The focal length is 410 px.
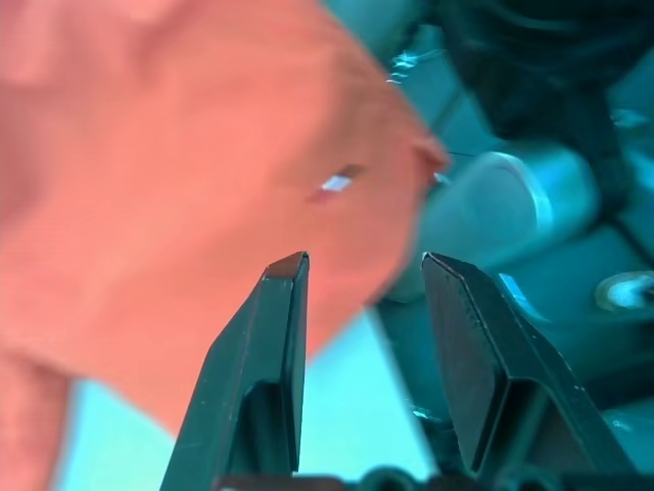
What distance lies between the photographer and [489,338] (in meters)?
0.069

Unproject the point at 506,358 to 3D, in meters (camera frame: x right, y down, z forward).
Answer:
(0.028, 0.018, 0.065)

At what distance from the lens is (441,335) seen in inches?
3.47

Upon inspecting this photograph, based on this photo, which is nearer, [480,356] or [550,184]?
[480,356]

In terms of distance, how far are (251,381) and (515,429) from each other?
43 millimetres

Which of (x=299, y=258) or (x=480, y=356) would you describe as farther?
(x=299, y=258)

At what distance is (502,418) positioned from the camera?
66 mm

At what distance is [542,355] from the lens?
6.6 cm

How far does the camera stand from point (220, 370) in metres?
0.066

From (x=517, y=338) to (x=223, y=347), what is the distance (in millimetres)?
50

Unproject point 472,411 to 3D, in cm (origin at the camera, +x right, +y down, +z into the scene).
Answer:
(2.6, 3.0, 7.2)

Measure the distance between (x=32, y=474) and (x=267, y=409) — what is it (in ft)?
0.901

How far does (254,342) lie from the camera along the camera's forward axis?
69 mm

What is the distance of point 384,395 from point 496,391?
0.523 feet

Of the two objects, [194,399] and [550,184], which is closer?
[194,399]

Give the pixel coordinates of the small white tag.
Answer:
[334, 184]

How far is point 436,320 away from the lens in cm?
9.3

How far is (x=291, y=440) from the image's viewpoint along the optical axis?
71 mm
